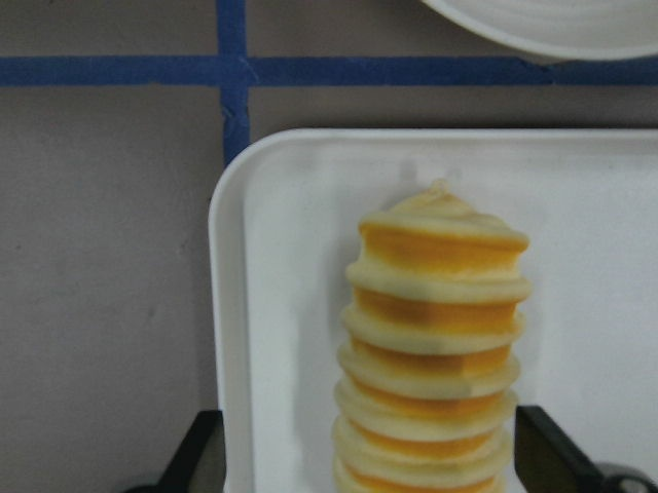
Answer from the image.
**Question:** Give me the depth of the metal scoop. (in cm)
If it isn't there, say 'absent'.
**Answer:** absent

**Question:** Do you have the bread in sight? Answer yes or no.
**Answer:** yes

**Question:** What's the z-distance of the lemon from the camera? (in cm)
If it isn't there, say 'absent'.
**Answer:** absent

